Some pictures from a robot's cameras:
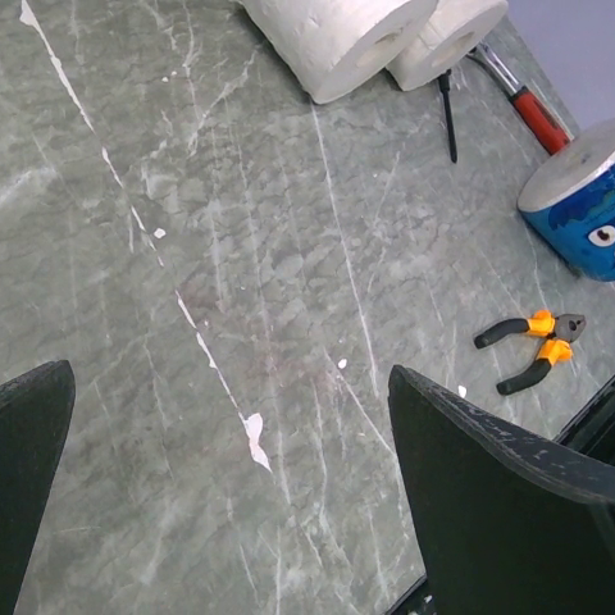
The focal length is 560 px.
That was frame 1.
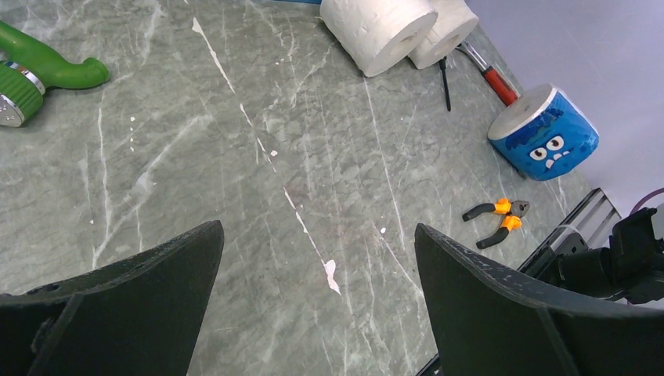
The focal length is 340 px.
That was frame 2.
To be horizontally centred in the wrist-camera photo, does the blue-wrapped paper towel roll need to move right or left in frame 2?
Left

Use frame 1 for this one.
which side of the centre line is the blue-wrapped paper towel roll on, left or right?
Right

